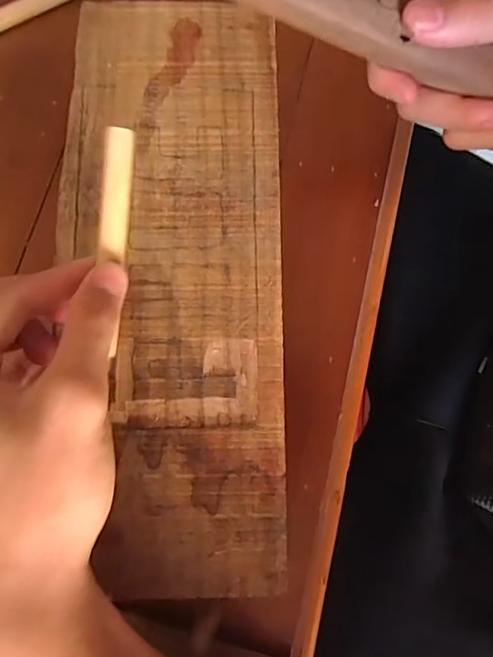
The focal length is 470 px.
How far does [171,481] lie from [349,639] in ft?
0.681

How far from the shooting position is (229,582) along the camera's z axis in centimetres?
20.7

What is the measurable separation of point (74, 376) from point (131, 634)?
3.58 inches

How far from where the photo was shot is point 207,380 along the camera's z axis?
224 millimetres

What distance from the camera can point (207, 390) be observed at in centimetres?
22.3

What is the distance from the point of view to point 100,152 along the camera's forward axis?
0.246 metres

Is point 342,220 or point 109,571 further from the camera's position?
point 342,220

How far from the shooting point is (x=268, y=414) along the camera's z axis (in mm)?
222

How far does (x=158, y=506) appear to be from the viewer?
0.694ft

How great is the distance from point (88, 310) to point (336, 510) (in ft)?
0.552

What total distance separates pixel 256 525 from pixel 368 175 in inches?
8.30

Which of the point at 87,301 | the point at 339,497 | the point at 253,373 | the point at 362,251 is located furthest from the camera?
the point at 362,251

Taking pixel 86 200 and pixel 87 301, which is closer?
pixel 87 301

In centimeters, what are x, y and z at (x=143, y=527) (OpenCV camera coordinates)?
(-4.5, 8.7, 20.9)

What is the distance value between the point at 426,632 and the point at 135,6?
429mm

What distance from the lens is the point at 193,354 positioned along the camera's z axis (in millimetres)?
226

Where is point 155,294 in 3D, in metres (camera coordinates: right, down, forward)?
(-0.045, -0.017, 0.231)

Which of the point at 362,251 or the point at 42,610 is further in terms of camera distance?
the point at 362,251

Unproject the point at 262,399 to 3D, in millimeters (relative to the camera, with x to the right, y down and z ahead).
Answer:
(8, 33, 223)

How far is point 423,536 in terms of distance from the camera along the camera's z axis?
336 millimetres

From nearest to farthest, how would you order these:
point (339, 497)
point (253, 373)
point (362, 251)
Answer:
point (253, 373), point (339, 497), point (362, 251)

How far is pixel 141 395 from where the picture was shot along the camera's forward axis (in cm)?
22.1

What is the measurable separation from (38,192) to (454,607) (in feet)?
1.234
